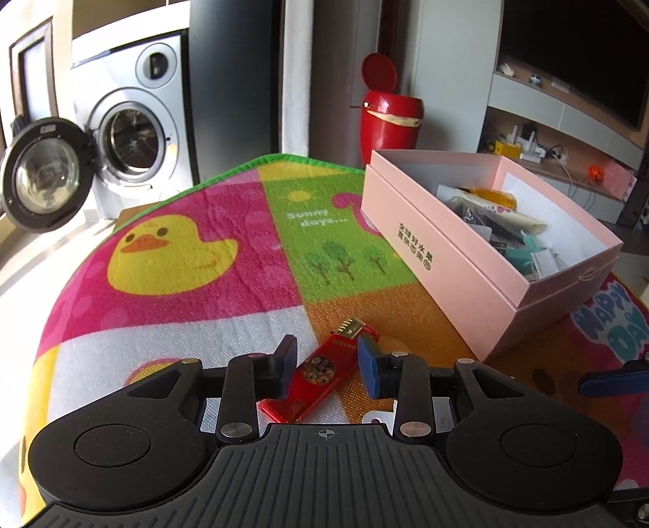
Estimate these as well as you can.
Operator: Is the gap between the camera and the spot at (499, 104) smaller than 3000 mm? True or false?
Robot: true
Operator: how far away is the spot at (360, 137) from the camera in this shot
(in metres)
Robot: Roughly 1.176 m.
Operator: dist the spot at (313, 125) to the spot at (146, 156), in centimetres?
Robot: About 77.8 cm apart.
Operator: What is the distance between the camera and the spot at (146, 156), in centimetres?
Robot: 113.9 cm or so.
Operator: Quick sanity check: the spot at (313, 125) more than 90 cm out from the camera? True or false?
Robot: true
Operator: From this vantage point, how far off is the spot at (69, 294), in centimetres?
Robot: That's 20.2 cm.
